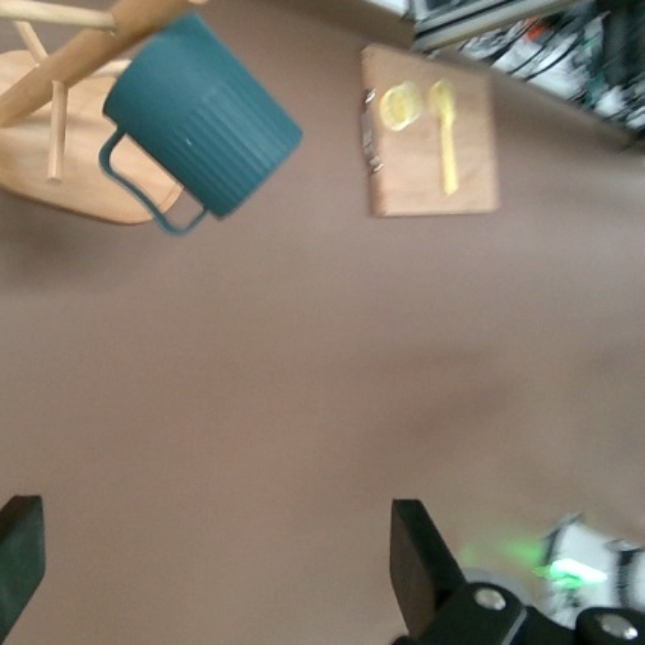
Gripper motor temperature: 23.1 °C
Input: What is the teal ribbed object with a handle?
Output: It is a mug.
Input: Estimate how much forward motion is left before the fingertips draw even with the cup seen at column 207, row 131. [millimeters] Just the number.
Output: 178
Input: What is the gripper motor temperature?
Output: The gripper motor temperature is 23.1 °C.
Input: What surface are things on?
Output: A plain brownish surface
Input: Check whether the cup seen at column 207, row 131 lies right of the TCP. Write 1 for yes and 0 for no.
Output: 0
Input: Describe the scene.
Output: A teal ribbed mug hangs on a wooden stand at the upper left, and a wooden board with a yellow spoon-shaped item and a round pale yellow item is near the top. Dark gripper fingers reach in from the bottom, and a white device with a glowing green light is at the lower right. Cables and other clutter show in the top right corner.
